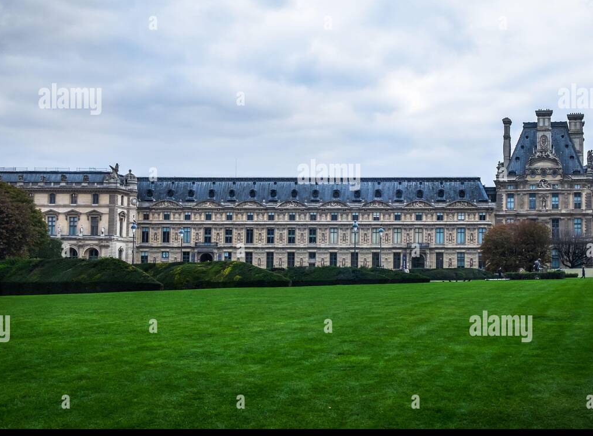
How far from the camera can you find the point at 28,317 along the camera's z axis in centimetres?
2033

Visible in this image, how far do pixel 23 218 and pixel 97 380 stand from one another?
58758 mm

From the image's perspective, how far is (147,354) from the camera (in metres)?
13.0

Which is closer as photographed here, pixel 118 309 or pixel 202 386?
pixel 202 386

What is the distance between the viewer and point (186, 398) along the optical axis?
31.6ft

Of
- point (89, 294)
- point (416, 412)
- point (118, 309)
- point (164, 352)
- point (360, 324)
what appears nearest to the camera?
point (416, 412)

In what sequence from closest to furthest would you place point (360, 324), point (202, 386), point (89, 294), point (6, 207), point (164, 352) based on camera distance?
1. point (202, 386)
2. point (164, 352)
3. point (360, 324)
4. point (89, 294)
5. point (6, 207)

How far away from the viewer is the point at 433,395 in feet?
31.4

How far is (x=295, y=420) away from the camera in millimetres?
8562

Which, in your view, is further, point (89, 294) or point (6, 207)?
point (6, 207)

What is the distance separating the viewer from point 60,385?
10.6 meters

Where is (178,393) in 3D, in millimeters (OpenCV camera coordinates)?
(-1585, 2350, 9922)

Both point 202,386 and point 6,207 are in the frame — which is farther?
point 6,207

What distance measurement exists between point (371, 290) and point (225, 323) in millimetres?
20434

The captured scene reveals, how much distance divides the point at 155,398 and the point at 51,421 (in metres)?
1.37

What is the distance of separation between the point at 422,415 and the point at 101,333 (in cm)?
941

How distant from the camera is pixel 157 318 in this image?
1953cm

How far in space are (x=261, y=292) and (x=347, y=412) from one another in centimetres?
2653

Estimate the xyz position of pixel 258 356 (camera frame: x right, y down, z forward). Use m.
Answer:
(-0.66, 2.37, 12.59)

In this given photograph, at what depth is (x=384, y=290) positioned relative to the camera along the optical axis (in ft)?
121

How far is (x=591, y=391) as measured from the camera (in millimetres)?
9822

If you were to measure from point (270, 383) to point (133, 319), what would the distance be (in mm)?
9573

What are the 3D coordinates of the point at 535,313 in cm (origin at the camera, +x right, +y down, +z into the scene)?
(676, 270, 2041)
